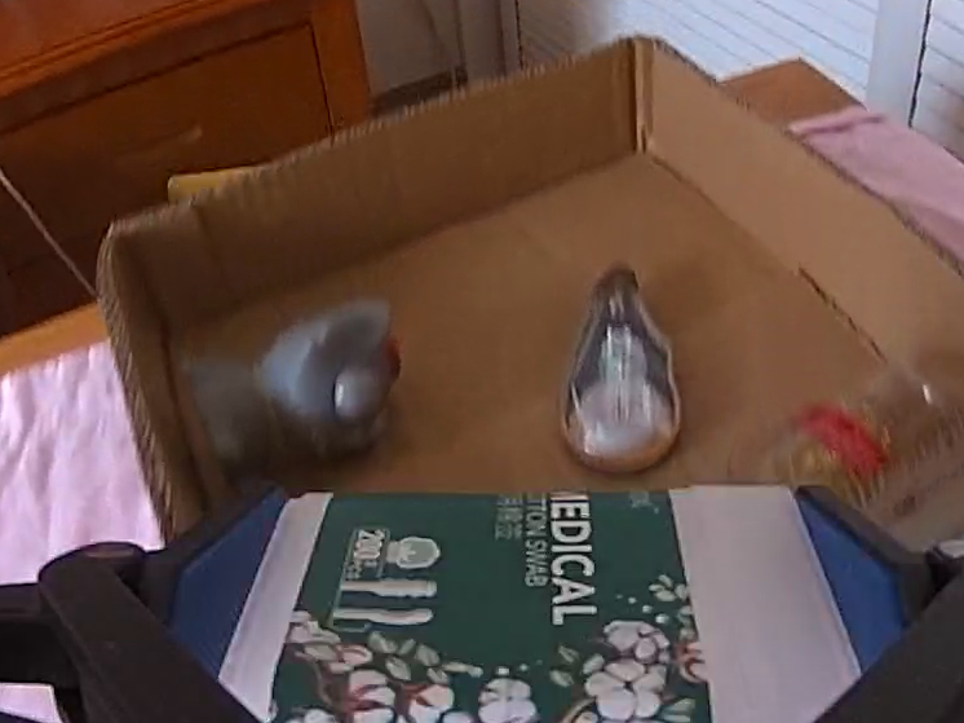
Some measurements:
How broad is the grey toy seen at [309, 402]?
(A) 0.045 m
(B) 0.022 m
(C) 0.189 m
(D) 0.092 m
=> A
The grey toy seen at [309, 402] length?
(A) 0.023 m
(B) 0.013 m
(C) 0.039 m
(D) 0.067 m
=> D
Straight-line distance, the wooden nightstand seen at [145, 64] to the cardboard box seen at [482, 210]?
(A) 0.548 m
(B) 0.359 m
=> A
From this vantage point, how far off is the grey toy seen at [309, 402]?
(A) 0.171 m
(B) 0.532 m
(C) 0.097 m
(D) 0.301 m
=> D
